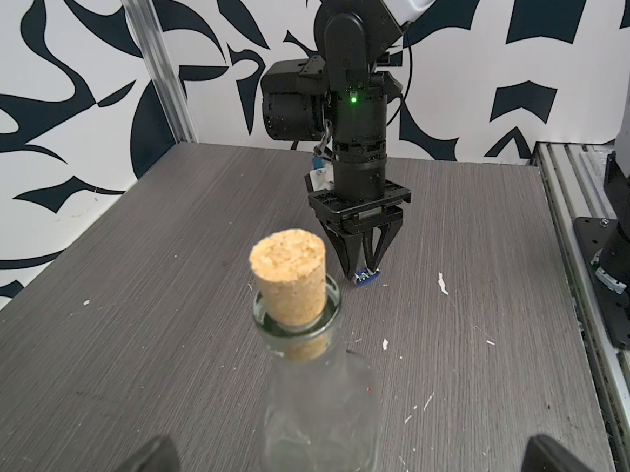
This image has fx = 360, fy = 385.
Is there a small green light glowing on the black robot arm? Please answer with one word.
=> Yes
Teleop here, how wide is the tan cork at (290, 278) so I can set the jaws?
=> It's about 2.0 cm across.
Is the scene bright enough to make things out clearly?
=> Yes, the lighting is bright and even enough to see most things clearly.
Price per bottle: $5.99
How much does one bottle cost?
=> $5.99 per bottle
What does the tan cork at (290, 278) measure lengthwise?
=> Roughly 2.8 cm at its longest.
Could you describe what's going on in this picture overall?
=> A clear glass container with a stopper stands in the foreground on a grey, wood-grain surface. Behind it, a black robot arm reaches down with its gripper around a small blue item. White panels with dark abstract shapes form the backdrop, and small white scraps are scattered on the surface.
